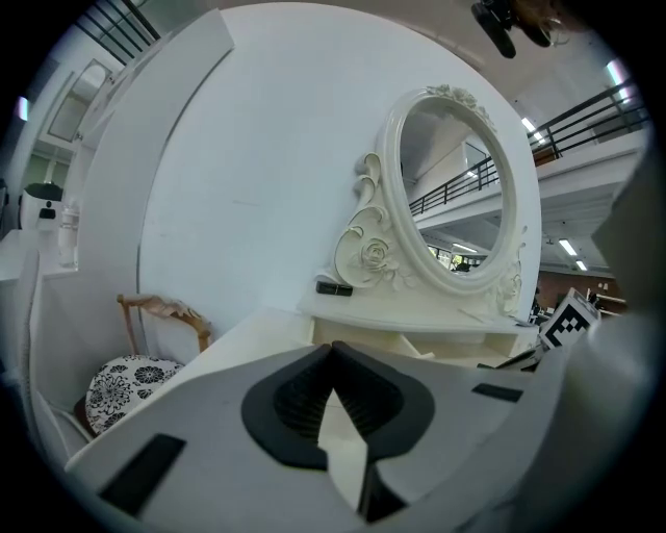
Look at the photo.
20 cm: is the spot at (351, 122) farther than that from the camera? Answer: yep
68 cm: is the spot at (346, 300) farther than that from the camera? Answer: nope
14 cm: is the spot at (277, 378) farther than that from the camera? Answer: nope
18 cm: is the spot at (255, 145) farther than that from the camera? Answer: yep
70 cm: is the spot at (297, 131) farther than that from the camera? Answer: nope
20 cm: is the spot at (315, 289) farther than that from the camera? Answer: yep
